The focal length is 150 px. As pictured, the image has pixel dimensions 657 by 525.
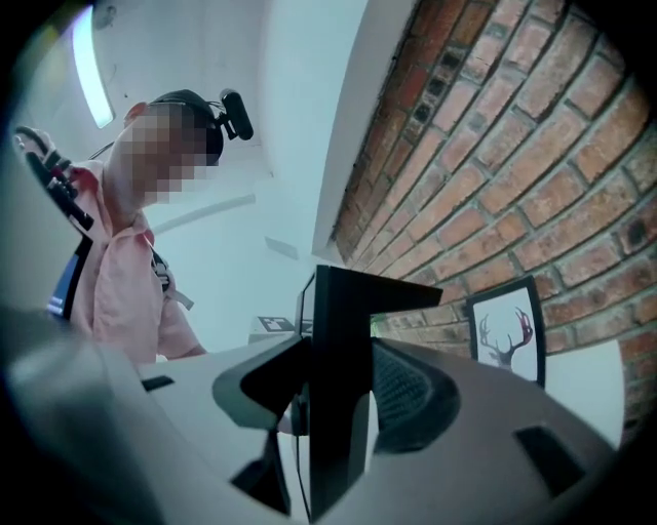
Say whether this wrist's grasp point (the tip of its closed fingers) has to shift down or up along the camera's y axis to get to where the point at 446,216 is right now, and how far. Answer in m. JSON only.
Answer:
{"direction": "up", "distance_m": 0.148}

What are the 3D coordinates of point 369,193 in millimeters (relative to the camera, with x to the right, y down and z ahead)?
(123, -231, 502)

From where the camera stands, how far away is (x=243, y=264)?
0.931 meters

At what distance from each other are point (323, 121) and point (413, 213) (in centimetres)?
34.0

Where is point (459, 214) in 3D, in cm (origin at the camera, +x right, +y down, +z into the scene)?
(26.0, -9.4, 26.1)

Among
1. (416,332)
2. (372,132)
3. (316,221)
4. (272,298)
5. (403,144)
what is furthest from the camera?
(272,298)

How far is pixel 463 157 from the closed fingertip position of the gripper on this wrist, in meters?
0.371

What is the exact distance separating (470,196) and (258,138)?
203.7 cm

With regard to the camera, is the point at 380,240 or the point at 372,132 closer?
the point at 372,132

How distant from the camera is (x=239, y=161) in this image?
1.275m

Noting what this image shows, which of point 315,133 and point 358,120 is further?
point 315,133

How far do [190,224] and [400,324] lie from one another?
5.128 ft

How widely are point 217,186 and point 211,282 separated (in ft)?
2.979

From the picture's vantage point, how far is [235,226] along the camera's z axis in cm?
102.5

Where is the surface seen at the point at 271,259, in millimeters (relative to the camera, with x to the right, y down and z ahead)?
(-399, -1, 955)

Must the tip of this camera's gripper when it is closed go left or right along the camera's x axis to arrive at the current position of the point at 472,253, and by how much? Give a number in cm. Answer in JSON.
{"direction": "right", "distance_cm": 29.4}

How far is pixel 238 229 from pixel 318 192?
82.3cm

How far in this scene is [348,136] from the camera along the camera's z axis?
352 millimetres

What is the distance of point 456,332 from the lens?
1.066 ft

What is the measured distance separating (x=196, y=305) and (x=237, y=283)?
0.313 meters

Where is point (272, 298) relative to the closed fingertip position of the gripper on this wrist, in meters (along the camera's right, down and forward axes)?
(-0.353, 0.177, 0.758)

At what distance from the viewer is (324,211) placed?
609 millimetres

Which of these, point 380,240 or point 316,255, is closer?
point 380,240

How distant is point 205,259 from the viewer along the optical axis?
2.940ft

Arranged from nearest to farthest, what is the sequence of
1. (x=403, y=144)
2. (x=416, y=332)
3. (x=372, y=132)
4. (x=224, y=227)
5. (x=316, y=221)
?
(x=403, y=144)
(x=372, y=132)
(x=416, y=332)
(x=316, y=221)
(x=224, y=227)

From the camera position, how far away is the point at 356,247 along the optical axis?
696 millimetres

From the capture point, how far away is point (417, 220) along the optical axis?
36.6 centimetres
